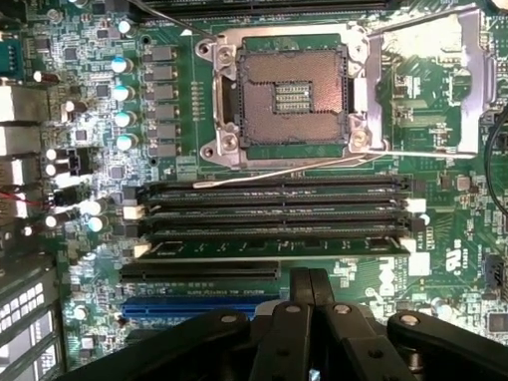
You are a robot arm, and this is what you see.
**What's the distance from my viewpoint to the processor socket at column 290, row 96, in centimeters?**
21 centimeters.

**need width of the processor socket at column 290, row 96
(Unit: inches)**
2 inches.

